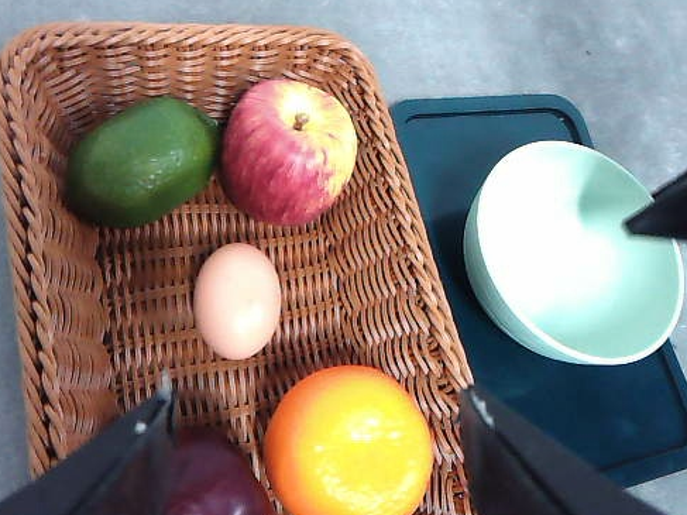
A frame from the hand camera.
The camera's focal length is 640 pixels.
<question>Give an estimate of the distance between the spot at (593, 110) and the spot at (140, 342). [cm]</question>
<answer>Approximately 38.7 centimeters.</answer>
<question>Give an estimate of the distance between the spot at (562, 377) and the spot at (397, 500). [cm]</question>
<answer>Approximately 17.8 centimeters.</answer>
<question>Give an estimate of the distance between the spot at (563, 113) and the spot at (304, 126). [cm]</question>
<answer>Approximately 25.6 centimeters.</answer>
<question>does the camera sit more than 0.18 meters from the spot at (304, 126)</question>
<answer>Yes.</answer>
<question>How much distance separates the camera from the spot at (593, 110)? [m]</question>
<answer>Roughly 0.511 meters from the viewpoint.</answer>
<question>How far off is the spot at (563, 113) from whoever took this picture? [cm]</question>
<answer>Depth: 49.0 centimeters.</answer>
